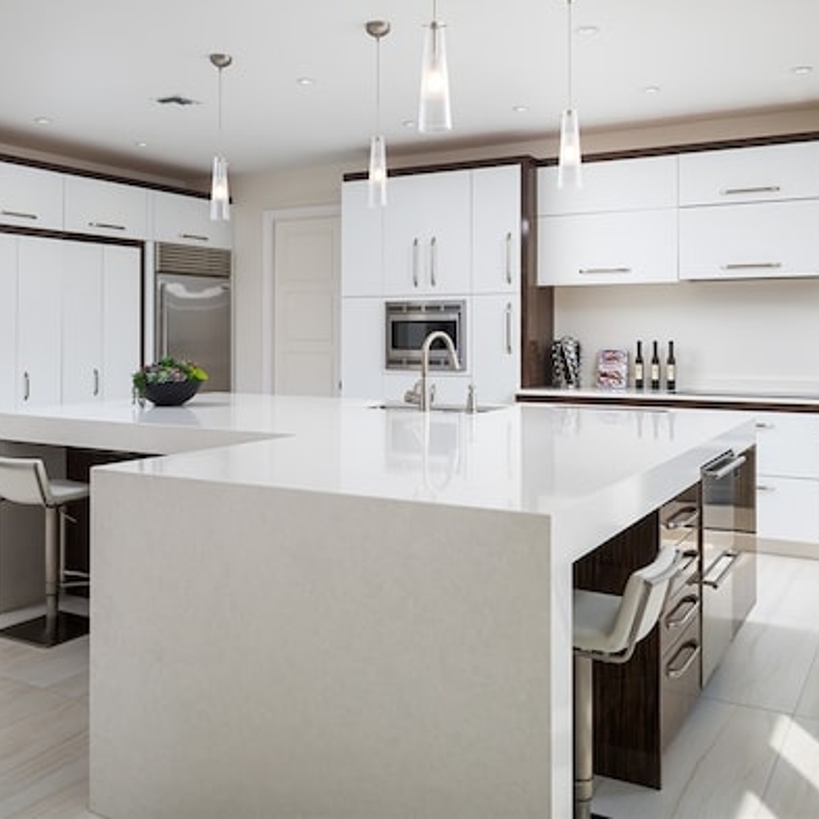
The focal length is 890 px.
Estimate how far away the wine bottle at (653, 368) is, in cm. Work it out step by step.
Opposite edges: (656, 340), (652, 390)
True size ~ 31.5 cm
Size in the image = sqrt((656 - 652)**2 + (390 - 340)**2) = 50 px
Distance = focal length * true size / size in the image = 890 * 31.5 / 50 = 560.7 cm
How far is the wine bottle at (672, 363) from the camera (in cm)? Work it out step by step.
Opposite edges: (671, 340), (671, 392)
True size ~ 32.0 cm
Size in the image = 392 - 340 = 52 px
Distance = focal length * true size / size in the image = 890 * 32.0 / 52 = 547.7 cm
